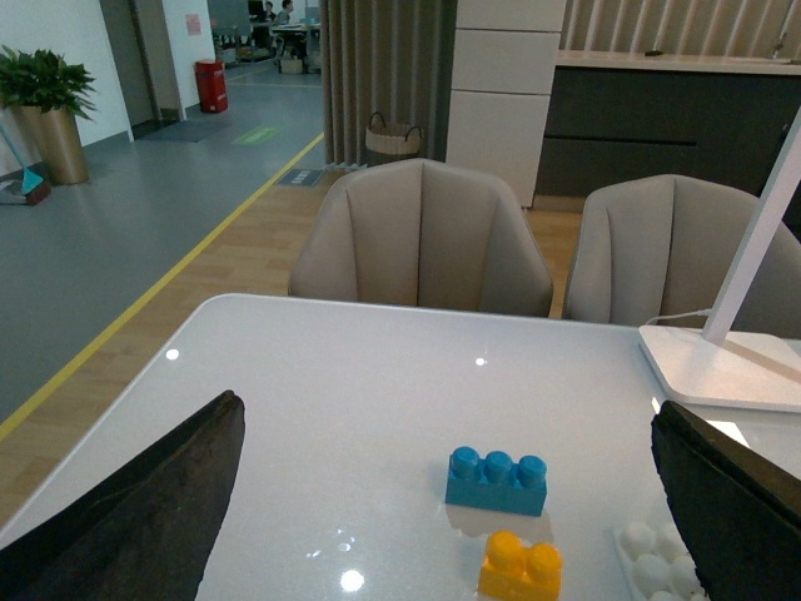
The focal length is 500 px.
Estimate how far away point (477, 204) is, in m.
0.90
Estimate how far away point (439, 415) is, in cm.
62.9
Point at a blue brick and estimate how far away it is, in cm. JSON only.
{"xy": [493, 482], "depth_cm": 47.4}
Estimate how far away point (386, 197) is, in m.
0.91
